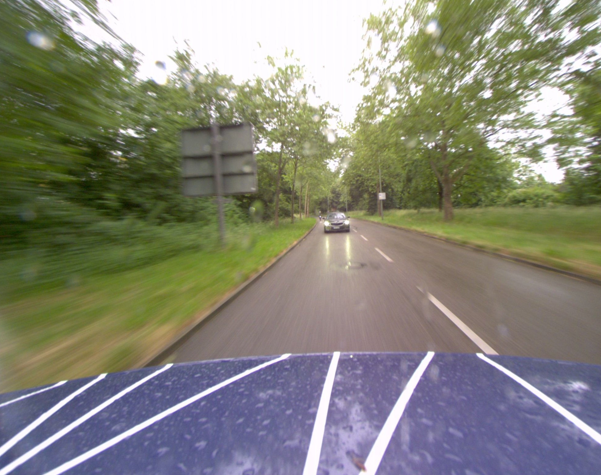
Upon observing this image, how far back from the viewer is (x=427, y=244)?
12642 millimetres

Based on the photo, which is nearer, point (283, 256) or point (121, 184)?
point (283, 256)

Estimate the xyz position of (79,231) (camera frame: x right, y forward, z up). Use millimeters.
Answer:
(-6490, 9364, 230)

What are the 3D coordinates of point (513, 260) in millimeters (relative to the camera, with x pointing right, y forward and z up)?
(6057, 7248, -667)

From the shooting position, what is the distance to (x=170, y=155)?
13.9 meters

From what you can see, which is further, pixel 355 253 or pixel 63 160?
pixel 355 253

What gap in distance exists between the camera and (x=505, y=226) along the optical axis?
12623 millimetres

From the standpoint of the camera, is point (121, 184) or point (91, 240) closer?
point (91, 240)

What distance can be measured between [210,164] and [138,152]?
5460mm

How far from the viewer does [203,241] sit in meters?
10.8

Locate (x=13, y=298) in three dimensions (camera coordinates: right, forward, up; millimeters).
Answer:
(-4966, 5773, -1024)

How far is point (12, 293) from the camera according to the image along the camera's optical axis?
5.41 m

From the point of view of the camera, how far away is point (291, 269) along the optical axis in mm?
8504

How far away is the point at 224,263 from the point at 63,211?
461cm

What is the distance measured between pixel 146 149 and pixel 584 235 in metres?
18.1

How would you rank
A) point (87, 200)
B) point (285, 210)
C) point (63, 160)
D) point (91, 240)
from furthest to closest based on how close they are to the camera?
point (285, 210) → point (87, 200) → point (91, 240) → point (63, 160)

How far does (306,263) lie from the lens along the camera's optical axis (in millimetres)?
9357

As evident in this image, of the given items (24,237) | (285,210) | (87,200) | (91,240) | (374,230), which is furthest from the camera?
(285,210)

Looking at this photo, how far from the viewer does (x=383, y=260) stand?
29.8 ft

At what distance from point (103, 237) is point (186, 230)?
4158mm

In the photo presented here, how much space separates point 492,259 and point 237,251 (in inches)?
334

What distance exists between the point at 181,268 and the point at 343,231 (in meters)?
13.5

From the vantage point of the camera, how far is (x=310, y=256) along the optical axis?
10.5 m
